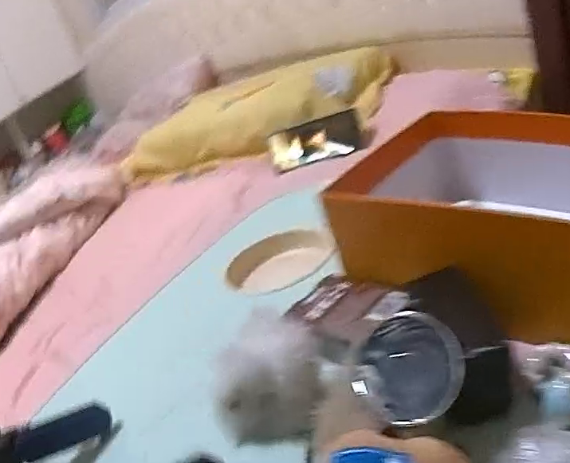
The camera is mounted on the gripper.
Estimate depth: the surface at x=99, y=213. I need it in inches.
41.3 inches
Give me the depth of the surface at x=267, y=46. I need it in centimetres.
124.5 centimetres
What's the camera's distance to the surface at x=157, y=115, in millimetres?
1560 millimetres
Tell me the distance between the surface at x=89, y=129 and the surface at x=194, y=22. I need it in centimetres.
98.3 centimetres
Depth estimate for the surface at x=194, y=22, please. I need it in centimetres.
139.0 centimetres
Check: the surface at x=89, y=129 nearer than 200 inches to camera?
Yes
